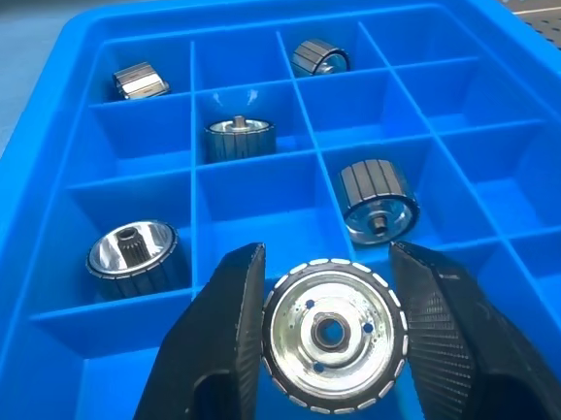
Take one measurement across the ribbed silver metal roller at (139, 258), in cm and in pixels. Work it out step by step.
Actual size: about 3.3 cm
Edges: (88, 269), (181, 250)
Apparent size = sqrt((181 - 88)^2 + (269 - 250)^2) = 95 px
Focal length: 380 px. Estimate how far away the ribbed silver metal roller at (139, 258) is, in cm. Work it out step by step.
Distance from the camera = focal length * actual size / apparent size = 380 * 3.3 / 95 = 13.2 cm
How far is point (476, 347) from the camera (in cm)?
6.3
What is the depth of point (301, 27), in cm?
21.7
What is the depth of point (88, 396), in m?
0.13
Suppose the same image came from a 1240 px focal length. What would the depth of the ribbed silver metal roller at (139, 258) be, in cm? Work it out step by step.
Distance from the camera = focal length * actual size / apparent size = 1240 * 3.3 / 95 = 43.1 cm
